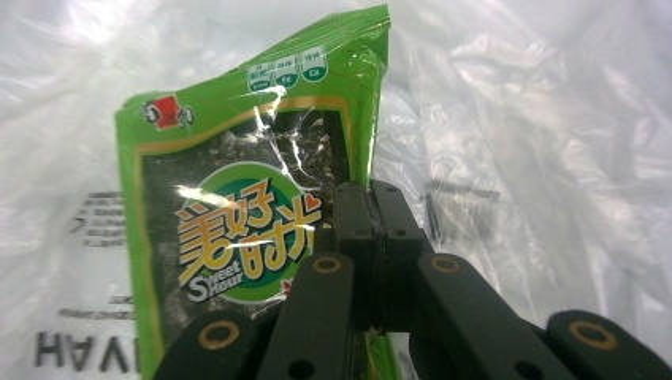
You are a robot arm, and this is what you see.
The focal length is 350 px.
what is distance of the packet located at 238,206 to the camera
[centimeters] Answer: About 11.8 cm from the camera.
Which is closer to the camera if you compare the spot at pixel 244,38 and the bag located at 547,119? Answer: That would be the bag located at 547,119.
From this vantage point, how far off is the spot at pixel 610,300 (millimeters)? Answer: Roughly 131 mm from the viewpoint.
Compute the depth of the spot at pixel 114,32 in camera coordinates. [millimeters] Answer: The depth is 164 mm.
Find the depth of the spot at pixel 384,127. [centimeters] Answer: The depth is 16.6 cm.
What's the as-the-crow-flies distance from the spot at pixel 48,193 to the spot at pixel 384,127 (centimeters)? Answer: roughly 16.5 cm
